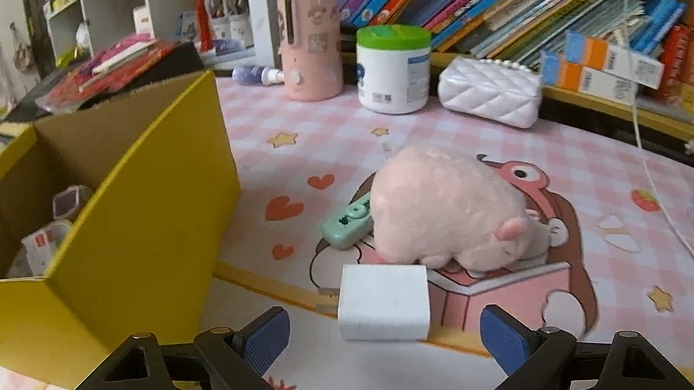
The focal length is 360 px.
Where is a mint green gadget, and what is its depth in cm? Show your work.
Location: (349, 222)
Edge pixels: (341, 209), (361, 240)
Size in pixels = √((361 − 341)² + (240 − 209)²) = 37 px
Real size ≈ 2.8 cm
Distance from the camera = focal length × real size ÷ size in pixels = 360 × 2.8 ÷ 37 = 27.2 cm
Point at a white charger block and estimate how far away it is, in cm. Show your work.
Location: (384, 309)
Edge pixels: (338, 303), (429, 303)
Size in pixels = 429 − 338 = 91 px
Real size ≈ 5.1 cm
Distance from the camera = focal length × real size ÷ size in pixels = 360 × 5.1 ÷ 91 = 20.2 cm
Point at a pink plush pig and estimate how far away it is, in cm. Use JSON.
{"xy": [450, 210], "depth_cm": 21.0}
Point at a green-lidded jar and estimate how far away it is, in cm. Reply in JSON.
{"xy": [392, 69], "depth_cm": 39.2}
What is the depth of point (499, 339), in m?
0.120
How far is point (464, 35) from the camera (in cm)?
50.5
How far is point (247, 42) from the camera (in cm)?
73.3
